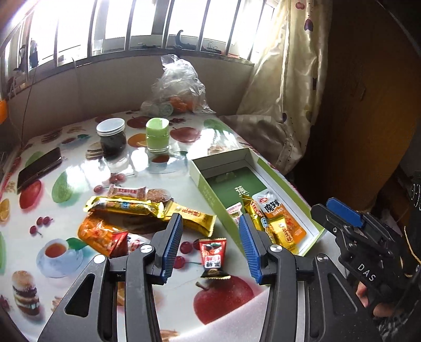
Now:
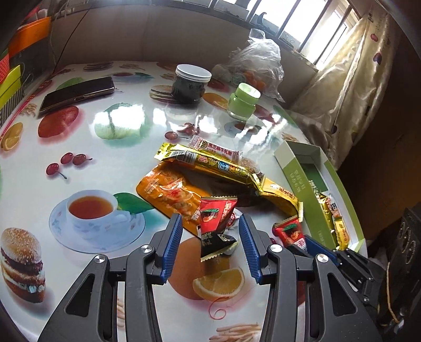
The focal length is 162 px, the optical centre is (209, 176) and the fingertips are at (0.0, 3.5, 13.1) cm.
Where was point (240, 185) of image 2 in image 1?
[145, 216]
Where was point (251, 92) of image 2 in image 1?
[160, 124]
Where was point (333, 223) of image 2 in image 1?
[264, 226]
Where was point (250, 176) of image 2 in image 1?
[149, 207]
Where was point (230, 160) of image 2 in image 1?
[135, 197]
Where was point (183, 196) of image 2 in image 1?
[101, 234]
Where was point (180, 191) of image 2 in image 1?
[99, 231]
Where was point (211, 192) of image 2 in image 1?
[123, 227]
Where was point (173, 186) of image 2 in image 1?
[96, 228]
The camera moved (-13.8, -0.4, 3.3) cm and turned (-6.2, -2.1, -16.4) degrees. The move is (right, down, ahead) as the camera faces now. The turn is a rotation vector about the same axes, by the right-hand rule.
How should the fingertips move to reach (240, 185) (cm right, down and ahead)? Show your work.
Match in image 1: (145, 216)
Lens distortion: too large to triangulate
Depth by eye ~ 20.3 cm
Right of the camera = (x - centre x) * depth / focal length = (240 - 209) * 20.3 / 162 = 3.9 cm
Down from the camera = (y - centre y) * depth / focal length = (185 - 176) * 20.3 / 162 = 1.1 cm
Offset = (right, down, depth) - fingertips = (3.9, 1.1, 20.3) - (0.0, 3.5, 13.1) = (3.9, -2.4, 7.2) cm
Would the fingertips close on that exact spot? no
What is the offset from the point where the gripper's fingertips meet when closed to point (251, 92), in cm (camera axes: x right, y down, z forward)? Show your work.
Match in image 1: (160, 124)
Lens distortion: too large to triangulate
Depth by eye ~ 27.8 cm
Right of the camera ~ 8.4 cm
Down from the camera ~ -16.5 cm
Offset = (right, down, depth) - fingertips = (8.4, -16.5, 27.8) - (0.0, 3.5, 13.1) = (8.4, -20.0, 14.7) cm
Would the fingertips close on that exact spot? no
